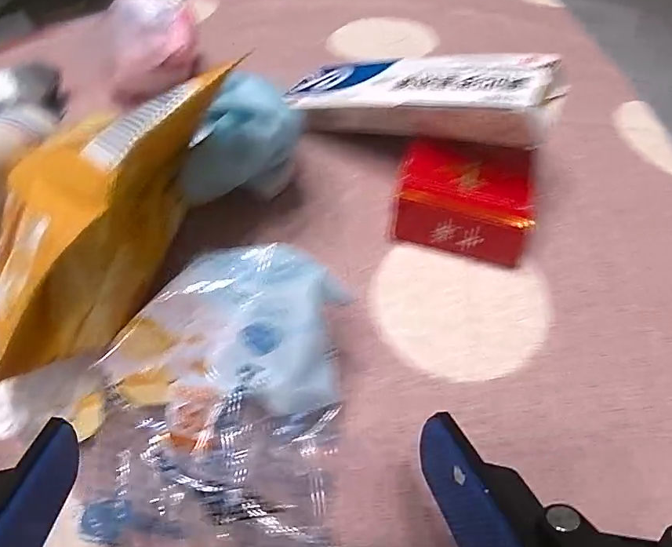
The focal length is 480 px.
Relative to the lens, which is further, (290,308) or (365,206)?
(365,206)

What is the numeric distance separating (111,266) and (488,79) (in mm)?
154

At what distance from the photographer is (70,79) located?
0.318 meters

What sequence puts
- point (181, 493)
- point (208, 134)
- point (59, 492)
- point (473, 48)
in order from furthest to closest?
point (473, 48) → point (208, 134) → point (181, 493) → point (59, 492)

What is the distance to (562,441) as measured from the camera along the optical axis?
148 millimetres

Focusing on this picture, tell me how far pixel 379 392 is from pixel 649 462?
10.8 cm

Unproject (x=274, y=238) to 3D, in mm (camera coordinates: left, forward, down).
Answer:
(26, 206, -15)

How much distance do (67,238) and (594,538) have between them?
0.145m

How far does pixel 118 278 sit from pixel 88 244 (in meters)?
0.022

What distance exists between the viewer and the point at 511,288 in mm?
185

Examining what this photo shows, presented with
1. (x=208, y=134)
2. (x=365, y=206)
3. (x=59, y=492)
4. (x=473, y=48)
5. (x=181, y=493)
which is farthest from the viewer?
(x=473, y=48)

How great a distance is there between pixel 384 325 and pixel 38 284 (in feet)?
0.393

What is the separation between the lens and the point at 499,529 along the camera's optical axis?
0.075 metres

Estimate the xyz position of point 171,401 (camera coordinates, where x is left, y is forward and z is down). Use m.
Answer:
(0.050, 0.140, 0.040)

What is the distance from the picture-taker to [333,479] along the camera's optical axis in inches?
5.80

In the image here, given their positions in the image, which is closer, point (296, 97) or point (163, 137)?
point (163, 137)

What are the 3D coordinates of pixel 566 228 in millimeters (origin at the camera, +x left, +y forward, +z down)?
(-105, 201, -20)

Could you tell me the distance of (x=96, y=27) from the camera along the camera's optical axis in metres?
0.374

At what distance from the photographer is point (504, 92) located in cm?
16.2

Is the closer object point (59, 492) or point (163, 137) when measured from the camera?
point (59, 492)

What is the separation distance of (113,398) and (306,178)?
5.28 inches

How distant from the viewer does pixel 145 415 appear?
13.9 centimetres

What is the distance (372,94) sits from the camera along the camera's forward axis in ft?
0.658
